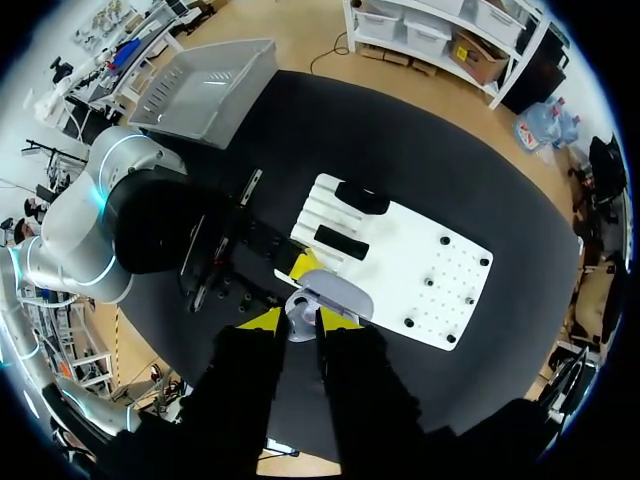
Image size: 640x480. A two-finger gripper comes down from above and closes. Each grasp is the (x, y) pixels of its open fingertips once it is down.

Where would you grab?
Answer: [[353, 218], [367, 187]]

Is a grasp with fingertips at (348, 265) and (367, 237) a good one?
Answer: Yes

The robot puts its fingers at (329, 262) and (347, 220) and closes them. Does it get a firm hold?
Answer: Yes

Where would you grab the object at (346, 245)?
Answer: [[334, 258], [347, 227]]

